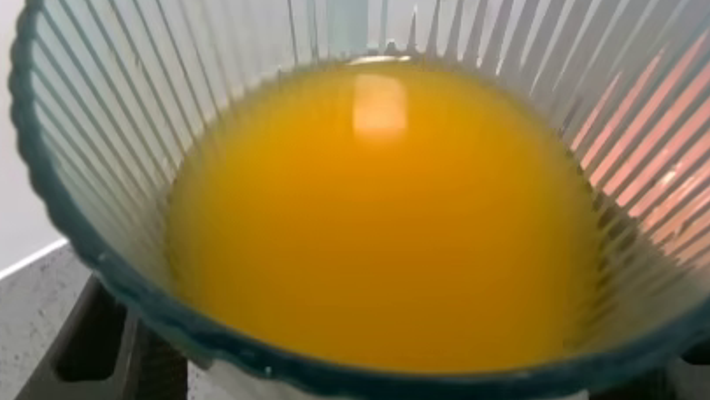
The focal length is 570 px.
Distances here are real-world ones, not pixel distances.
the spot at pixel column 4, row 72 to the spot at pixel column 21, row 211 dist	9cm
line length the spot at pixel column 81, row 358 to the spot at pixel column 81, row 274	28cm
Distance (the spot at pixel column 20, row 274, the spot at pixel column 28, row 346)	5cm
less depth (the spot at pixel column 4, row 72 vs the spot at pixel column 21, row 211)	The spot at pixel column 4, row 72
the spot at pixel column 58, row 265 range from camera	34cm
